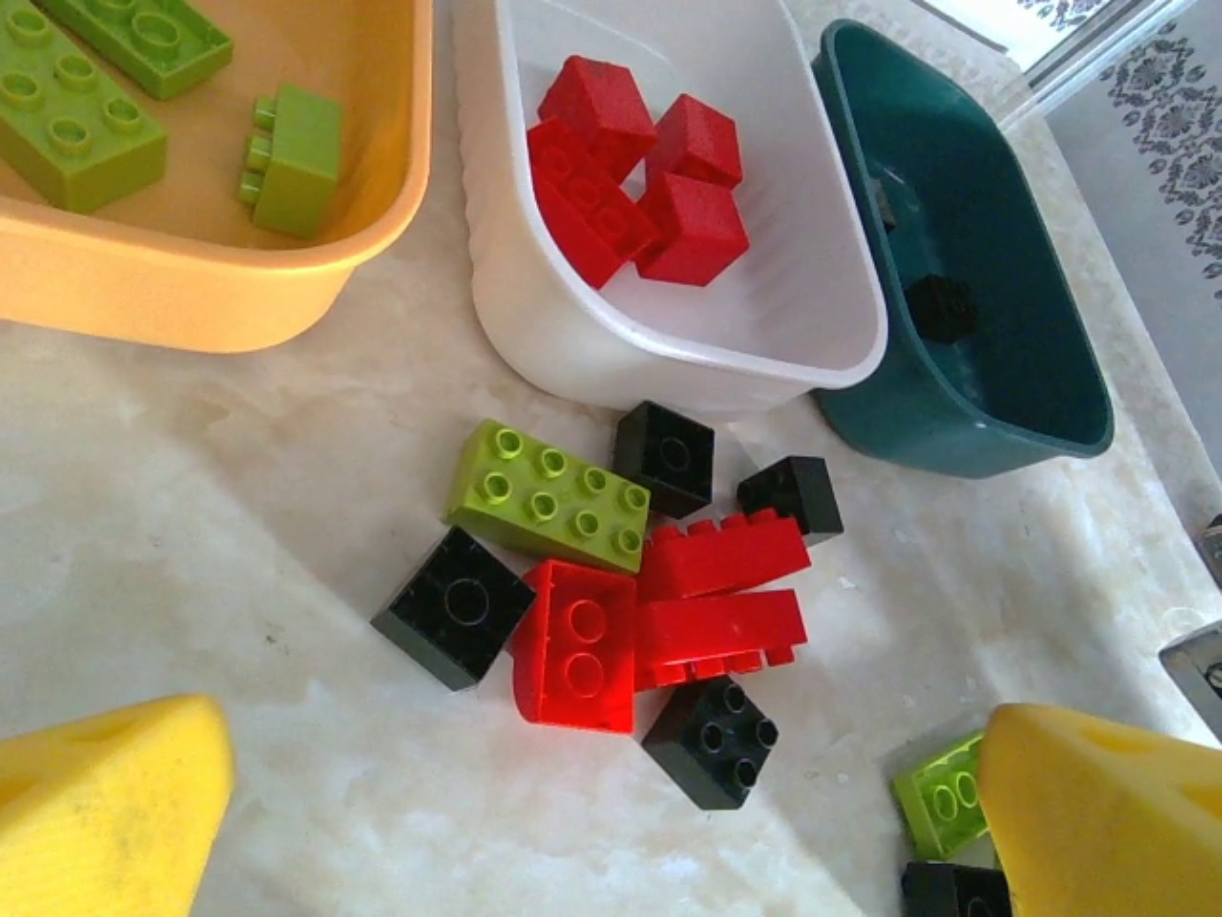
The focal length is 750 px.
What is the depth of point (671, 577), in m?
0.239
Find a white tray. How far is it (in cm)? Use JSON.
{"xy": [791, 323], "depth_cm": 33.1}
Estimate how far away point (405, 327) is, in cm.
25.8
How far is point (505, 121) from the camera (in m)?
0.230
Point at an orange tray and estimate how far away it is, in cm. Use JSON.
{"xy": [172, 268], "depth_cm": 15.9}
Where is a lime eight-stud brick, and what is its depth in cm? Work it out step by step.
Pixel: (524, 495)
Opposite edges: (459, 466), (640, 544)
Span in the image = √((640 − 459)² + (544 − 466)²) = 197 px
True span ≈ 6.4 cm
Distance from the camera = focal length × true span / span in the image = 750 × 6.4 / 197 = 24.4 cm
